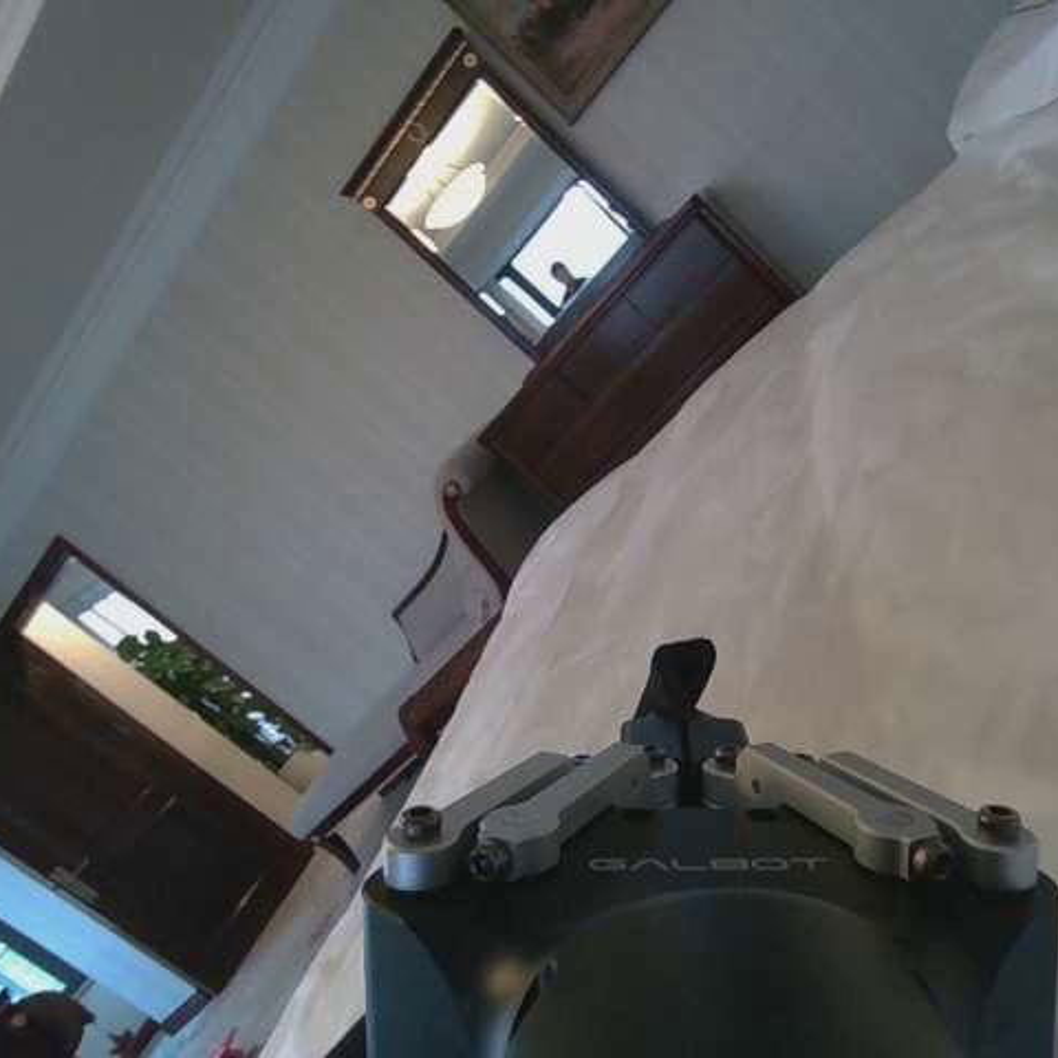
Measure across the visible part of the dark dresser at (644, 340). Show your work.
Physical size: about 114.9 cm
Opposite edges: (512, 468), (746, 243)
Size in the image = sqrt((746 - 512)^2 + (468 - 243)^2) = 325 px
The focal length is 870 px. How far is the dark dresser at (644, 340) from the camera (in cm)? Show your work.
Depth = focal length * physical size / size in the image = 870 * 114.9 / 325 = 307.6 cm
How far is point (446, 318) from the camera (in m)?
3.505
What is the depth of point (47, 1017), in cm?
290.9
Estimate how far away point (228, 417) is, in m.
3.824
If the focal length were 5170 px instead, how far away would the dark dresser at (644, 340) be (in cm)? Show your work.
Depth = focal length * physical size / size in the image = 5170 * 114.9 / 325 = 1827.8 cm
